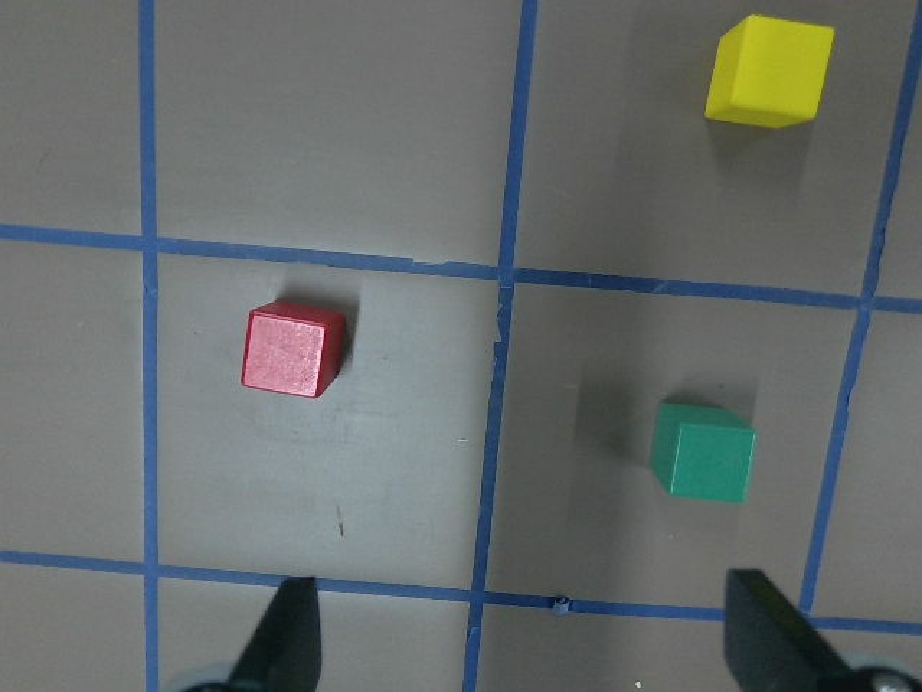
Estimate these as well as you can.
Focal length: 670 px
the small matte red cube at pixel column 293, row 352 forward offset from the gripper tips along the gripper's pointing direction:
25cm.
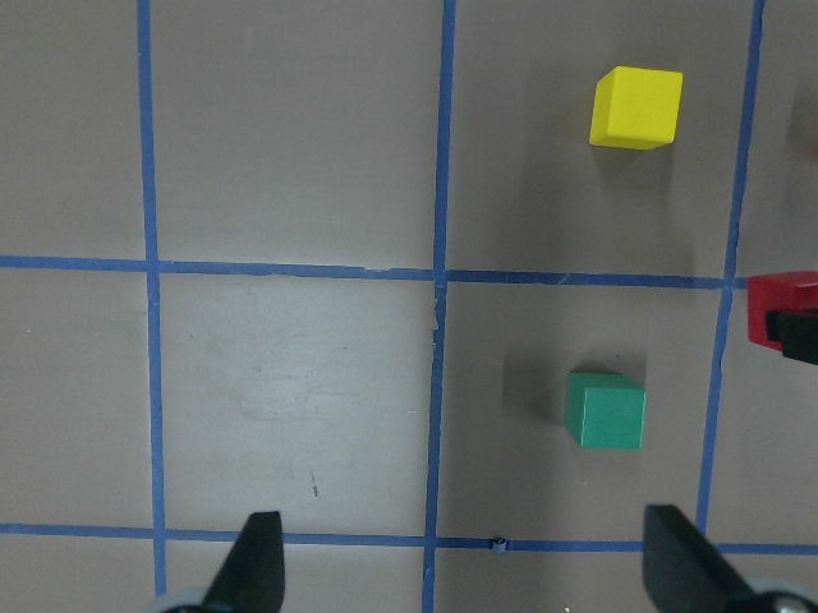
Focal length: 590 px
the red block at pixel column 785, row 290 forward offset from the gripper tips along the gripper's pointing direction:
27cm.
